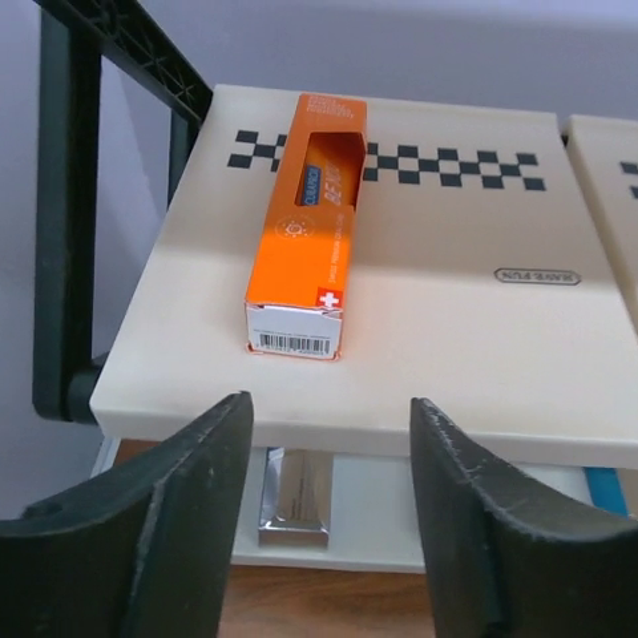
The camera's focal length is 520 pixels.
Where the checkered strip is the reference, is the orange toothpaste right or left of it in the photo? left
Considering only width, is the orange toothpaste too wide to pass between fingers opened to 2 centimetres? Reply YES or NO. YES
